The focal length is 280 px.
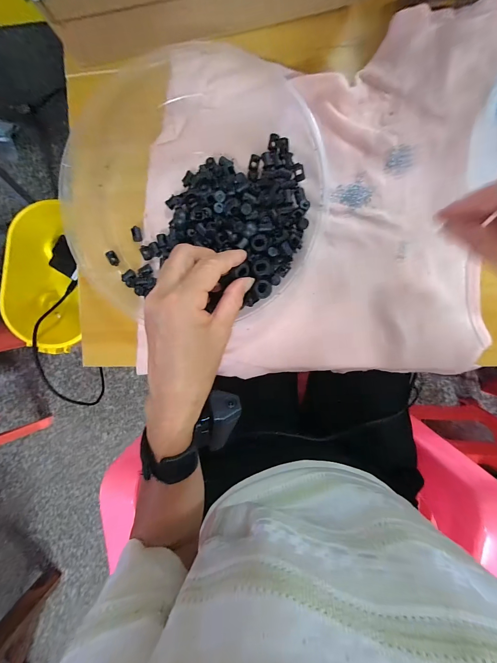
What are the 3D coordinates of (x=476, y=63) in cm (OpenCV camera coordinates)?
(19.8, -23.2, 24.0)

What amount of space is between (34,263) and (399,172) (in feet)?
1.878

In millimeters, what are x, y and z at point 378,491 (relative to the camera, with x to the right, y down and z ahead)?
(137, 169, 292)

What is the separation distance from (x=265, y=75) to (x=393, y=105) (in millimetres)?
120

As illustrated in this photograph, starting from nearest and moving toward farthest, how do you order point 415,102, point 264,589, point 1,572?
point 264,589 < point 415,102 < point 1,572

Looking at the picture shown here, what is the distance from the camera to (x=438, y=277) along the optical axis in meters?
0.257

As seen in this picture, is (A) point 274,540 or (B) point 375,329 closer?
(A) point 274,540

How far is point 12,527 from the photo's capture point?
922 mm

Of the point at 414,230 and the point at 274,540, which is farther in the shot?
the point at 414,230

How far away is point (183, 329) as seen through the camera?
19.3cm

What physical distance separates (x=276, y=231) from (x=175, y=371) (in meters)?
0.155

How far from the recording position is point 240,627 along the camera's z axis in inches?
6.38

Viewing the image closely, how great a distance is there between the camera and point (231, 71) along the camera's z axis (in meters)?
0.258

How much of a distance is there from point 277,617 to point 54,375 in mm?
924

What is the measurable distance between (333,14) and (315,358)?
1.094ft

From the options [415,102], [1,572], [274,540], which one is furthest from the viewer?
[1,572]

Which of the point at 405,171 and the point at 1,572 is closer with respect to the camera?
the point at 405,171

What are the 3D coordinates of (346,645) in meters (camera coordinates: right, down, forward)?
(0.054, 0.173, 0.153)

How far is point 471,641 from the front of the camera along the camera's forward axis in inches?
6.27

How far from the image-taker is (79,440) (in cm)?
86.4

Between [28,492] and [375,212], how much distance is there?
1218mm

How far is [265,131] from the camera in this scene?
26.2cm

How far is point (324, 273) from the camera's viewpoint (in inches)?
10.64
